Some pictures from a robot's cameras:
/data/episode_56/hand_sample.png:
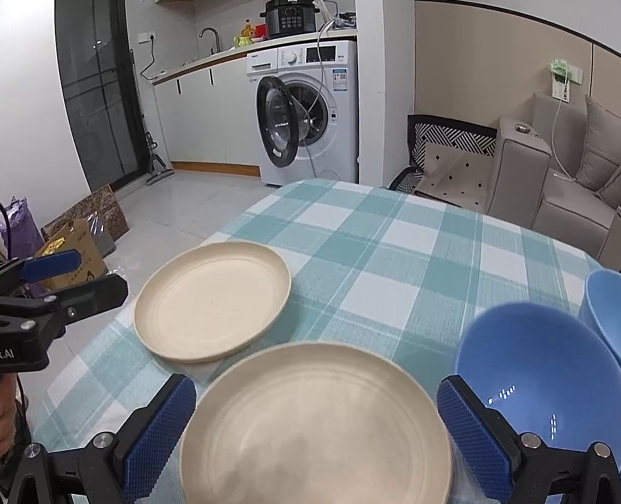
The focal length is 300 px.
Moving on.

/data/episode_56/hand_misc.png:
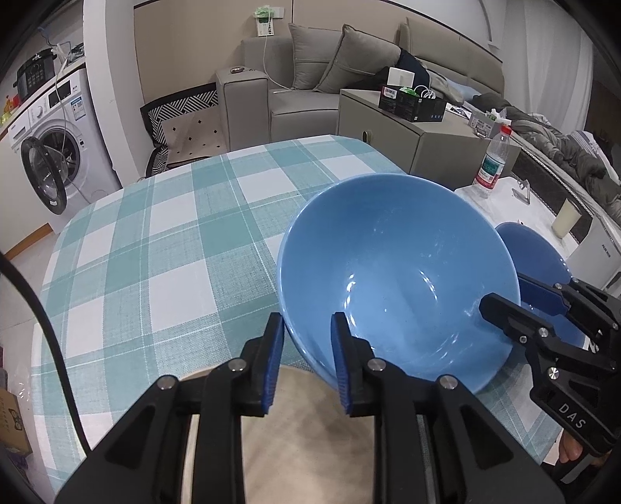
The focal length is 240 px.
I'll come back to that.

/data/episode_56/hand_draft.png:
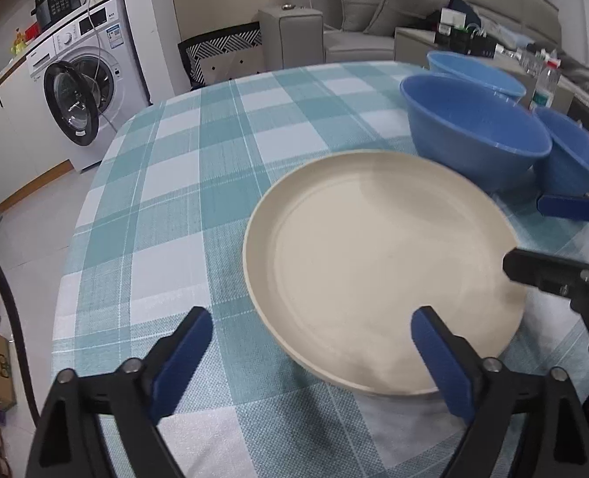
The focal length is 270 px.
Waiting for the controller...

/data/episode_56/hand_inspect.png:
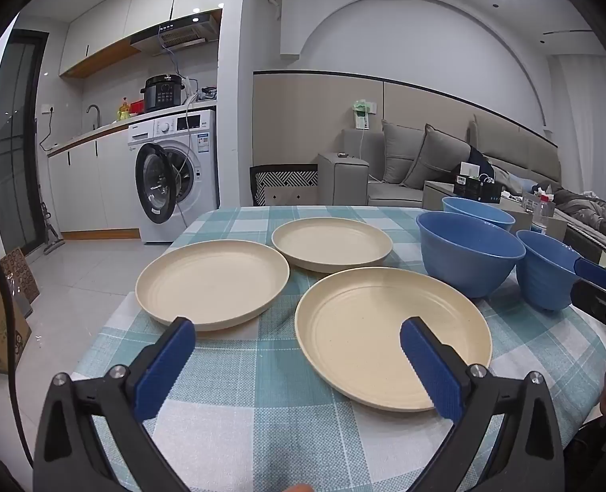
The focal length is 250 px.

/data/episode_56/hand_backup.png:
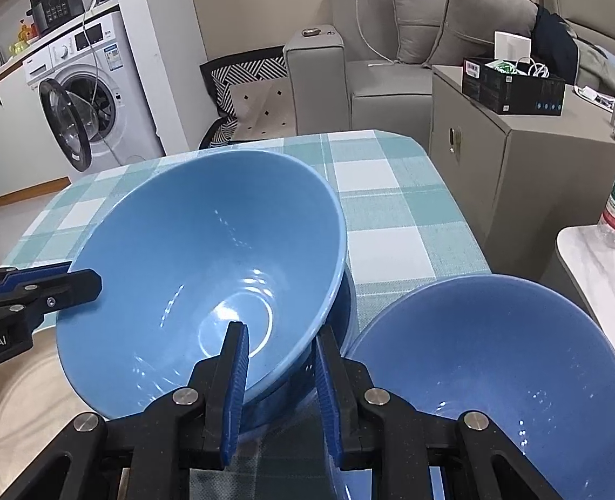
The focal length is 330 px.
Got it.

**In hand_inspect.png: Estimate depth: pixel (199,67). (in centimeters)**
149.4cm

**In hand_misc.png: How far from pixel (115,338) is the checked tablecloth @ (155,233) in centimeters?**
15.7cm

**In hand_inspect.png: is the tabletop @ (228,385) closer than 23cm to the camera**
yep

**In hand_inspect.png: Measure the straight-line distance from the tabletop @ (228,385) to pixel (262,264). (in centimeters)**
19.6cm

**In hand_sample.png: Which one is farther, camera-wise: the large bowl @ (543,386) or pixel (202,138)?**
pixel (202,138)

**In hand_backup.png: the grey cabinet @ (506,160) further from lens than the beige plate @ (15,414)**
yep

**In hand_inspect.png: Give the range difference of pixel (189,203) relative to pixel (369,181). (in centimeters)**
-30.5cm

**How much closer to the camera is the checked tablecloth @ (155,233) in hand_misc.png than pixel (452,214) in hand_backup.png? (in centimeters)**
6.7cm

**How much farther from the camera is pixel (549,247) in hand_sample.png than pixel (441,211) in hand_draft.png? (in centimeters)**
19.2cm

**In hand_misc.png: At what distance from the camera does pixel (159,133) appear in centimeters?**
125.4cm

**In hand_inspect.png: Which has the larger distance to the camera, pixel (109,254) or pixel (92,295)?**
pixel (109,254)

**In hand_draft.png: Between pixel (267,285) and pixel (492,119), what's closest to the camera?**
pixel (267,285)

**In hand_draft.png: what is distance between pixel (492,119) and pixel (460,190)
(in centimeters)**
14.5cm

